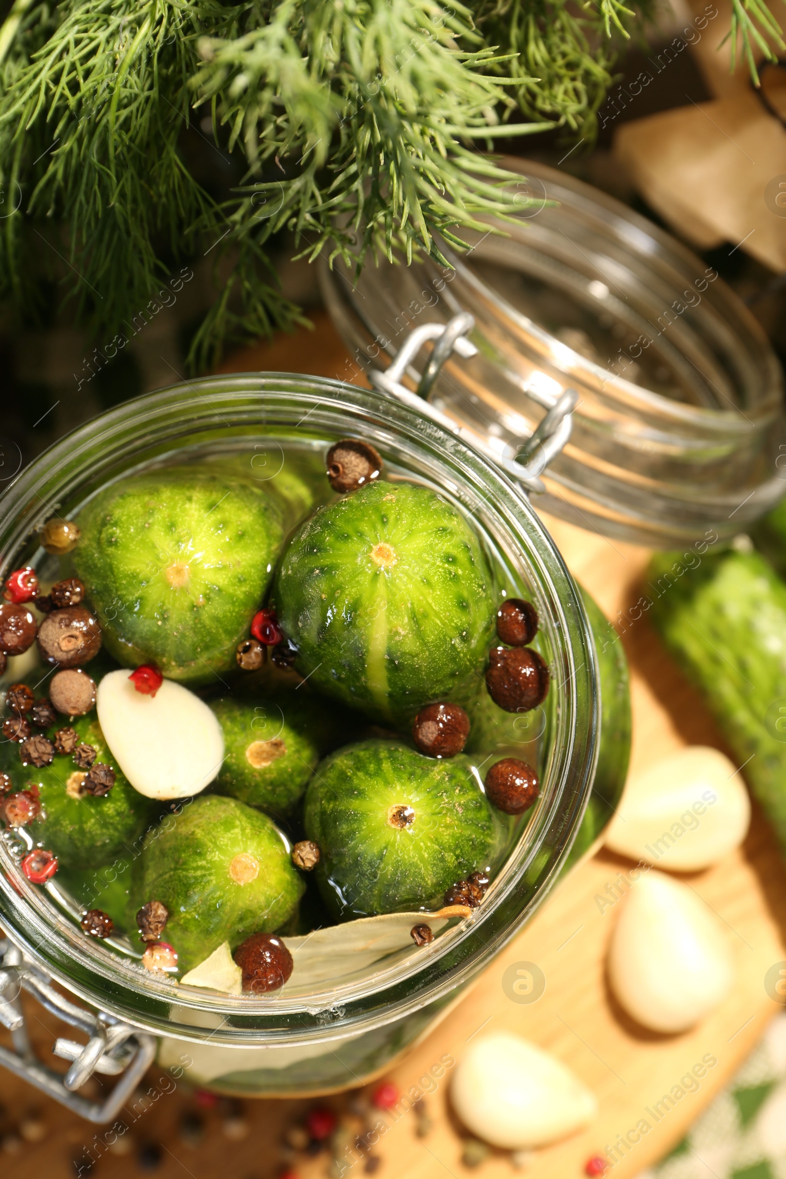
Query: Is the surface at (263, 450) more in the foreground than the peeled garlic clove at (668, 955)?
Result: Yes.
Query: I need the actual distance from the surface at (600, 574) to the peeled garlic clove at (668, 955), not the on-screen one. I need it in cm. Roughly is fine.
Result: ~6 centimetres.
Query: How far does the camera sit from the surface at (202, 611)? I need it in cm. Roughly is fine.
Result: ~14 centimetres.
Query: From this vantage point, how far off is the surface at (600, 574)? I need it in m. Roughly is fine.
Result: ~0.20 metres.
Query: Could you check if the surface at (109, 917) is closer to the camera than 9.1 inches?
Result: Yes.
